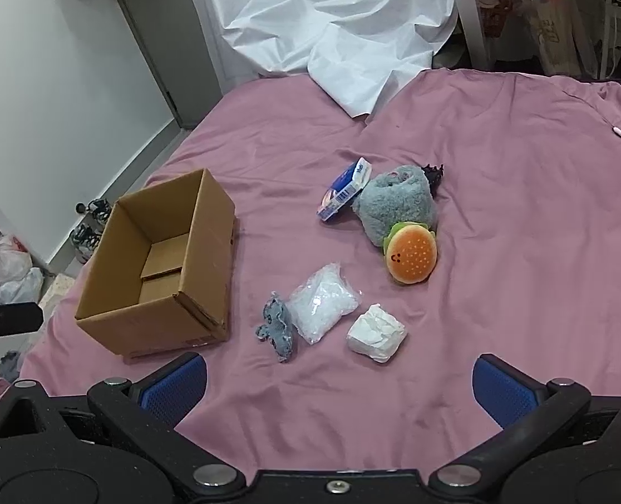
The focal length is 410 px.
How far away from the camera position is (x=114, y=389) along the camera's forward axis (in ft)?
0.271

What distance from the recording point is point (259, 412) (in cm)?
36.5

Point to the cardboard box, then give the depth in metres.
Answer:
(160,268), 0.555 metres

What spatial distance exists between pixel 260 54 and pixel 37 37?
1036mm

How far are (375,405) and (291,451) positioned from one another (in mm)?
84

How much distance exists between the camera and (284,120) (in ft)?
2.333

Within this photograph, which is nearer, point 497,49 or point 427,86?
point 427,86

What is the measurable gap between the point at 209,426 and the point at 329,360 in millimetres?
134

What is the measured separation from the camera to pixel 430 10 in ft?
2.351

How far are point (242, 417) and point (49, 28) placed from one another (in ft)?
5.226

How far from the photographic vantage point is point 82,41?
1326 mm

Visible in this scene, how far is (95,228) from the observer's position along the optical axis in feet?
4.513

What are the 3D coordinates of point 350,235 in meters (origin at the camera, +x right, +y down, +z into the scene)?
(0.046, -0.019, 0.480)

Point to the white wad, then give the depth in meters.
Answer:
(375, 333), 0.354 meters

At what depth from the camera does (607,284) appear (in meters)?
0.335

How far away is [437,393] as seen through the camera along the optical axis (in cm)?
32.7

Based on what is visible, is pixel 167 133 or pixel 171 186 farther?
pixel 167 133

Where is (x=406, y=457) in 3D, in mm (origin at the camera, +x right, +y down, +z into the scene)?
(75, 166, 299)

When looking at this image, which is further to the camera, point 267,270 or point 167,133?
point 167,133
